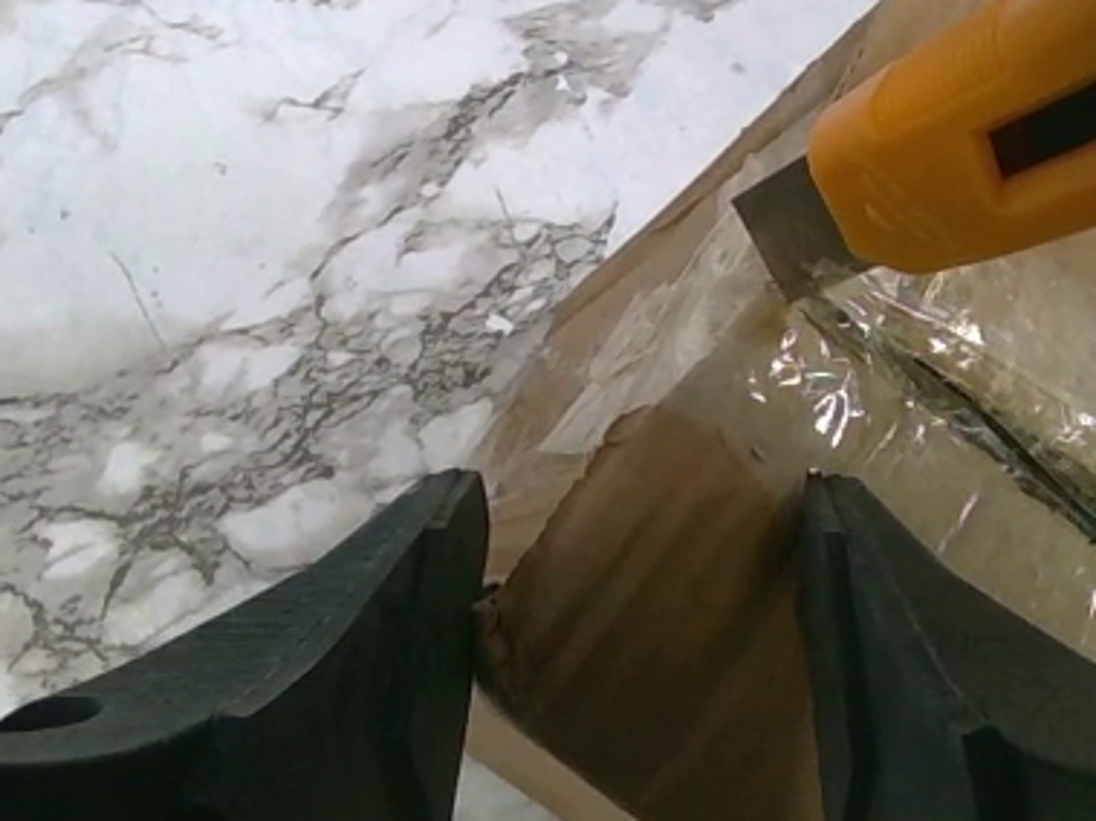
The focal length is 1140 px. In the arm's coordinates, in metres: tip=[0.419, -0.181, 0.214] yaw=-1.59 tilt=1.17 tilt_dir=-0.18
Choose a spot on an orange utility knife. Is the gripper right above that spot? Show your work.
Orange utility knife: pixel (1059, 114)
Where the gripper would land: (640, 504)
Gap right in the picture ~ 0.016 m
Gap up in the picture ~ 0.025 m
Picture right, in the arm's axes = (cos(yaw), sin(yaw)) = (cos(-1.59), sin(-1.59)) = (-0.019, -1.000)
Picture up, in the arm's axes = (-sin(yaw), cos(yaw)) = (1.000, -0.019)
Move = gap right * picture right + gap up * picture up = 0.016 * (-0.019, -1.000) + 0.025 * (1.000, -0.019) = (0.025, -0.016) m
Target = tip + move = (0.419, -0.181) + (0.025, -0.016) = (0.444, -0.197) m
Length of the move = sqrt(0.025**2 + (-0.016)**2) = 0.030 m
Lined up (within 0.02 m)? 0.030 >= 0.02, so no
